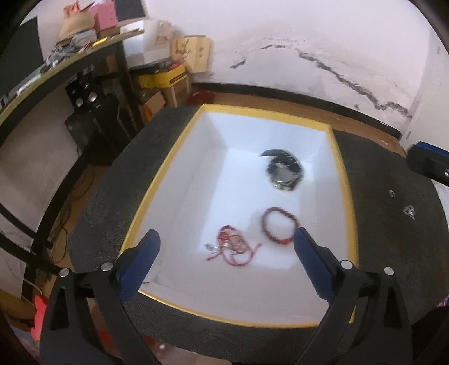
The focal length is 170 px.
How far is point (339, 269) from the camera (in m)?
0.064
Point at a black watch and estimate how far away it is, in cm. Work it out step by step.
Pixel: (283, 172)
Opposite edges: (276, 148), (293, 190)
Apparent size = sqrt((293 - 276)**2 + (190 - 148)**2) = 45 px
Physical size ~ 8.1 cm
Distance = focal length * physical size / apparent size = 170 * 8.1 / 45 = 30.6 cm
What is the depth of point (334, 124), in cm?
124.4
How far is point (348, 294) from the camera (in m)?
0.047
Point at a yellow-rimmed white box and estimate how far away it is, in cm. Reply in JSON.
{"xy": [165, 166], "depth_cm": 21.5}
